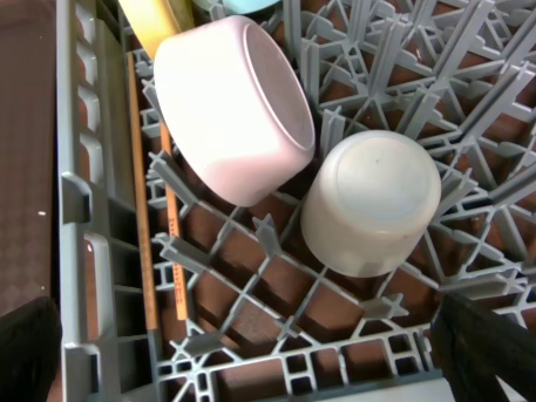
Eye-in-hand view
left or right to line up w/ the cup located at (373,197)? Right.
pointing at the white bowl located at (235,108): required horizontal and vertical move
Report lengths in millimetres. No need to be exact. 3 mm to the left, 29 mm up.
how far forward along the tool axis is the cup located at (373,197) relative to the finger tips
Report lengths in millimetres. No need to be exact. 92 mm.
